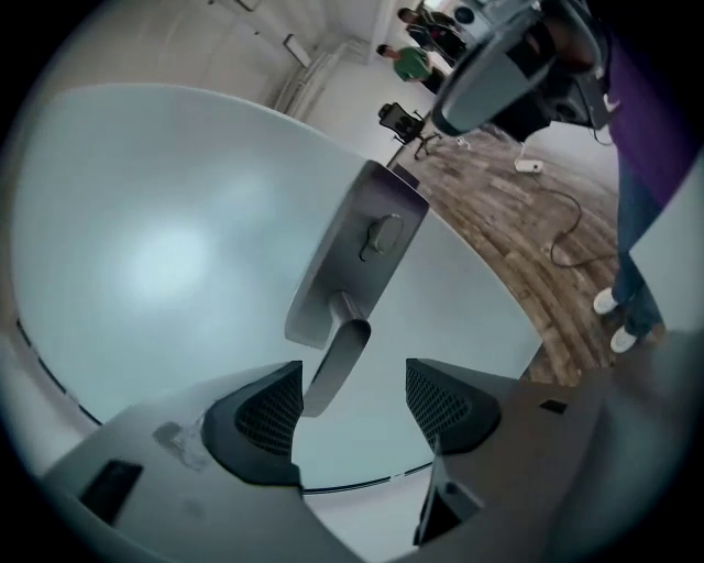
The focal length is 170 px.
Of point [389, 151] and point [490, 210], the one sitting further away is point [389, 151].
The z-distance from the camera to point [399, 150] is 346 cm.
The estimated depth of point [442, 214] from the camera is 151 cm.
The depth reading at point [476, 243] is 106 cm.
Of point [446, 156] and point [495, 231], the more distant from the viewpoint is point [446, 156].
